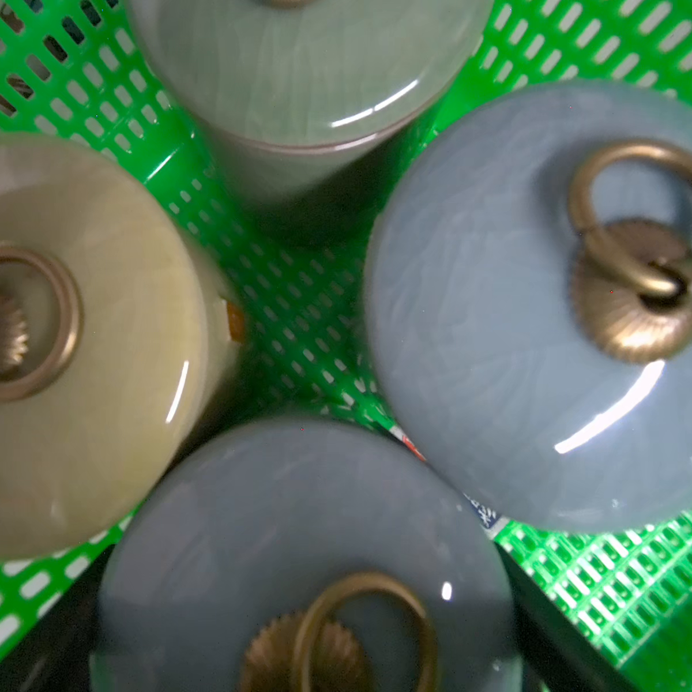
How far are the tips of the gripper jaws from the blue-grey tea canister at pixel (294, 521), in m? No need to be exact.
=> Distance is 0.04 metres.
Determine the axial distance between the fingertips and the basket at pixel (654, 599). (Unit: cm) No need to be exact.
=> About 3 centimetres, forward only.
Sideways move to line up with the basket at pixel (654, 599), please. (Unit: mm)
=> Best guess: 134 millimetres right.
